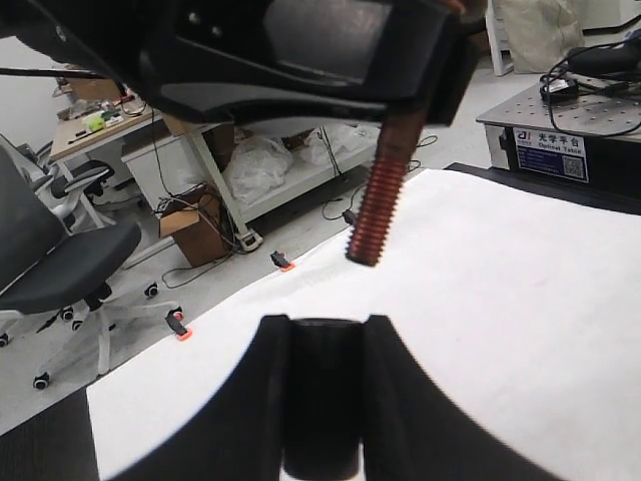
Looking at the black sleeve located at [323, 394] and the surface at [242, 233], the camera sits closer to the black sleeve located at [323, 394].
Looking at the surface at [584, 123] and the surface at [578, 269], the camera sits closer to the surface at [578, 269].
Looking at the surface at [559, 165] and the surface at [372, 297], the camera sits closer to the surface at [372, 297].
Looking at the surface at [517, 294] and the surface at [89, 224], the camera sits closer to the surface at [517, 294].
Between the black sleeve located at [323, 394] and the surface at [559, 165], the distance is 66 centimetres.
